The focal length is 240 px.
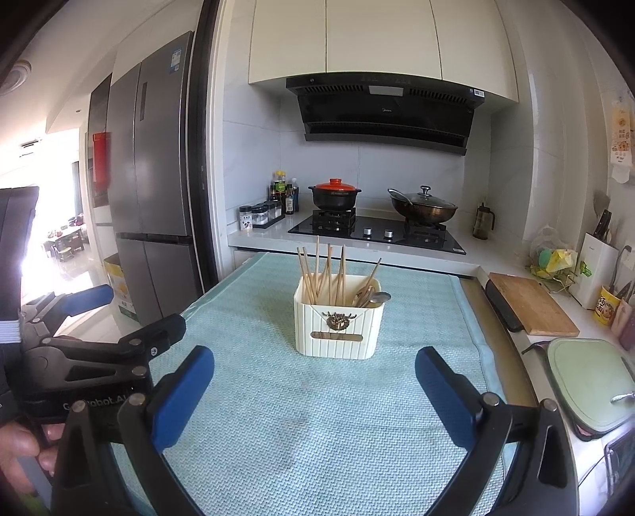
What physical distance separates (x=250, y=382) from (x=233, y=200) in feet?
2.786

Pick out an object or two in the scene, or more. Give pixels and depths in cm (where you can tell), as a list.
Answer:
- cream ribbed utensil holder (338, 324): 42.9 cm
- green board (587, 377)
- light teal cloth (318, 417): 34.5 cm

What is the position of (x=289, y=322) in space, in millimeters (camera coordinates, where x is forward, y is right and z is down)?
(575, -58, 115)

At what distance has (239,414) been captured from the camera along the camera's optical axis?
0.340 meters

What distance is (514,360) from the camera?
1.337ft

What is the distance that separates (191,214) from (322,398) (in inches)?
36.36

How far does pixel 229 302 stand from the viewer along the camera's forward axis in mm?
646

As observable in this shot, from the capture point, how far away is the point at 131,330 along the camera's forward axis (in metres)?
1.613

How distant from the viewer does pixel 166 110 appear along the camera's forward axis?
30.76 inches

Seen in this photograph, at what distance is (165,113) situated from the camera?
0.790m

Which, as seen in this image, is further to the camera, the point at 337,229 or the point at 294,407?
the point at 337,229

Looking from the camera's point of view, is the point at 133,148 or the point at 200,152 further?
the point at 133,148

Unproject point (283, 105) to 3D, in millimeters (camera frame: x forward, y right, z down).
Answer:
(1235, -183, -1042)

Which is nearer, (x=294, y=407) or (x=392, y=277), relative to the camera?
(x=294, y=407)

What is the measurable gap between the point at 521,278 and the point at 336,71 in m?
1.086

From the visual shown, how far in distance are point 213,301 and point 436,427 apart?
0.621m

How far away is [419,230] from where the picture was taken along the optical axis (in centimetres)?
100.6

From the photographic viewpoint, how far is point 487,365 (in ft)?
1.338
